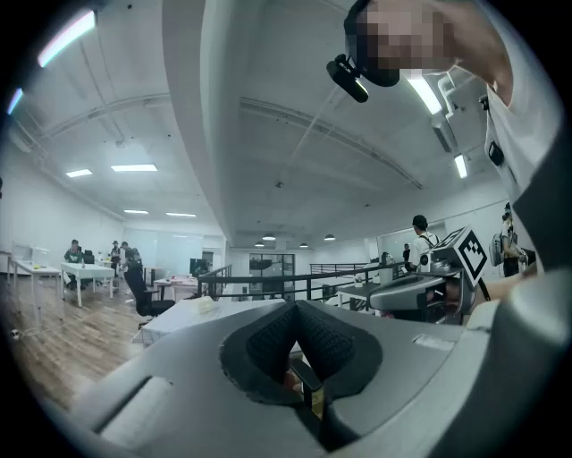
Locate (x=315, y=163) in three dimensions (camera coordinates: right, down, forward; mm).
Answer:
(641, -1643, 3067)

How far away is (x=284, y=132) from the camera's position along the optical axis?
2.17 metres

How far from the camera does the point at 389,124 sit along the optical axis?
5.695ft

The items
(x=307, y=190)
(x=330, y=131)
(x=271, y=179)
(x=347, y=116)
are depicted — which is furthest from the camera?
(x=307, y=190)

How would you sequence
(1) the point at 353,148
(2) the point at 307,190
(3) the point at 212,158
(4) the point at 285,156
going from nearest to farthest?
(3) the point at 212,158 < (1) the point at 353,148 < (4) the point at 285,156 < (2) the point at 307,190

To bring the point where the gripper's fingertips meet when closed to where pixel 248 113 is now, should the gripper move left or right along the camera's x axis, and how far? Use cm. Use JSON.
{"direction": "left", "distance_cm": 65.8}

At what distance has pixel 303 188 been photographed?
13.543 feet

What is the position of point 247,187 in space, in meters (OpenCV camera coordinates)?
(-1.266, -1.289, 3.832)

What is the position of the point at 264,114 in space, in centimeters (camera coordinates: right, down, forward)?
(-39.2, -179.2, 168.2)

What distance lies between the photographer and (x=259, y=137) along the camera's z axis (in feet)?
7.35

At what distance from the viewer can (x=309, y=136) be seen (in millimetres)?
2277

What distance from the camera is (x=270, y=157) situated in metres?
2.82

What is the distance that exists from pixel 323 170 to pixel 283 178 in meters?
1.08

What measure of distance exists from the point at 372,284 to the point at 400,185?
391.3 cm

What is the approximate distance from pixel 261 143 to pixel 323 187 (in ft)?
7.81

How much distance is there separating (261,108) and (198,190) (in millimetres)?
3392

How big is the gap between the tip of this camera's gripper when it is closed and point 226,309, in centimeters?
138.0

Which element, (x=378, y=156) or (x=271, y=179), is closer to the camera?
(x=378, y=156)

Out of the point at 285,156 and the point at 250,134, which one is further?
the point at 285,156

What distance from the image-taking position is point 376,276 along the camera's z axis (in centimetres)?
213.2

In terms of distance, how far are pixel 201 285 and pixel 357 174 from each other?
14.104 feet

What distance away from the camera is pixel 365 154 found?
247.2cm

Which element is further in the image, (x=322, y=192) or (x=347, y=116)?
(x=322, y=192)

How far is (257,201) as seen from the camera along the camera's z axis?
4.70 metres

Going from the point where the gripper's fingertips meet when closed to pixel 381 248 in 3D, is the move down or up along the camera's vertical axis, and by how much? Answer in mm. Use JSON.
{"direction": "down", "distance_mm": 766}

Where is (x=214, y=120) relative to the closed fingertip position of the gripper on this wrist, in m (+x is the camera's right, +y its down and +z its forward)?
(-0.723, -1.112, 0.876)

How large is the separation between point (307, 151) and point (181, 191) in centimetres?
413.5
